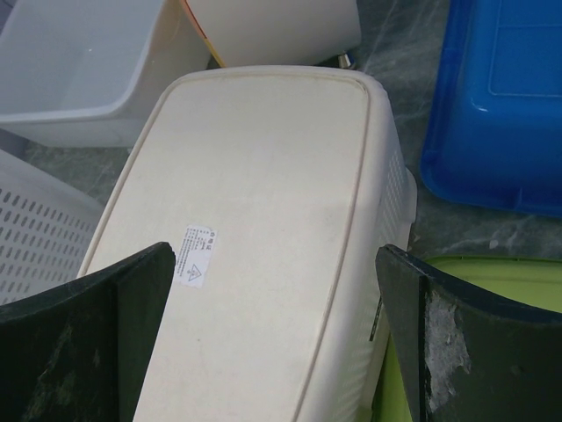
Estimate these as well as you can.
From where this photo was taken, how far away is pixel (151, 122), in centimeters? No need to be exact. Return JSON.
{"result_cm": 34}

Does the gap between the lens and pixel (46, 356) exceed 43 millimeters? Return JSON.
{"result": true}

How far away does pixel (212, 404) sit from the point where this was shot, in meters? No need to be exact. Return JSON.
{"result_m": 0.22}

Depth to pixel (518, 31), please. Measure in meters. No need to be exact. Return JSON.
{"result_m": 0.30}

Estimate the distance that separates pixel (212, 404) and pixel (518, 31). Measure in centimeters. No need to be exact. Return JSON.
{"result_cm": 38}

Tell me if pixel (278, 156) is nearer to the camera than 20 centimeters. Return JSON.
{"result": false}

